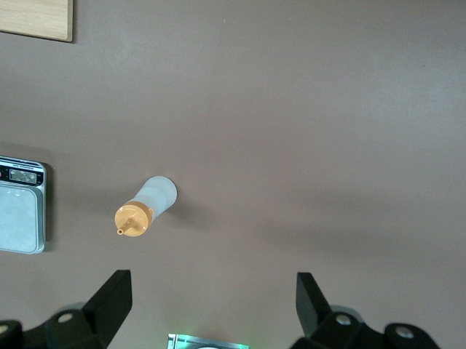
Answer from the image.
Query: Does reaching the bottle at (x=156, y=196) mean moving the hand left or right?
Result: Left
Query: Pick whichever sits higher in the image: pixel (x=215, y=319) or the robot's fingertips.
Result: The robot's fingertips
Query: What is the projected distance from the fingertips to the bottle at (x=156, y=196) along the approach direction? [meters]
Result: 0.337 m
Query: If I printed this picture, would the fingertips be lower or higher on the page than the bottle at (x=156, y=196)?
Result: Lower
